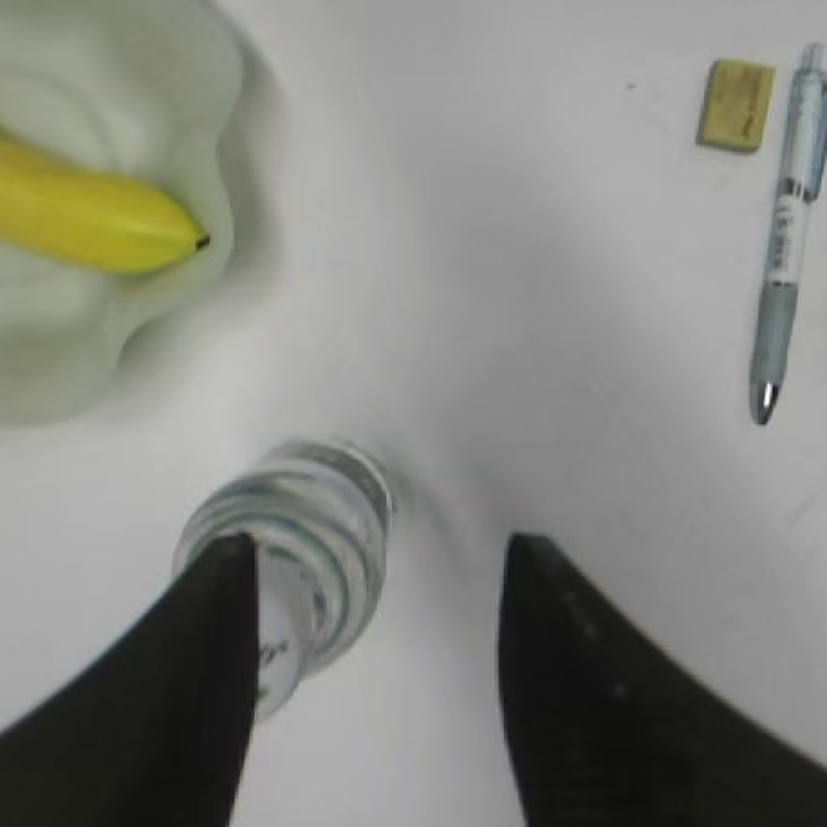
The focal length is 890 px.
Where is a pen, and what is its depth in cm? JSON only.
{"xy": [786, 232], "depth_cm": 33.8}
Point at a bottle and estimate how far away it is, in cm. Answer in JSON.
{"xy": [295, 546], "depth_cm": 21.5}
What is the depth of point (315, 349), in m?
0.350
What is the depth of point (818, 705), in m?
0.340
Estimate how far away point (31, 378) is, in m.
0.317
